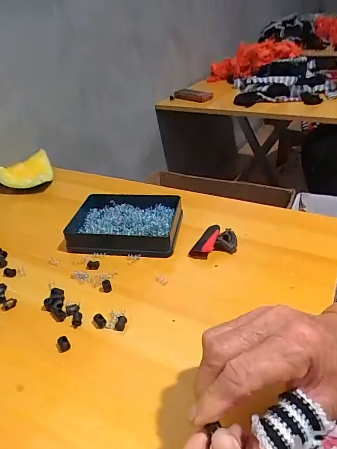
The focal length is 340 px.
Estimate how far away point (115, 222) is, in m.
0.469
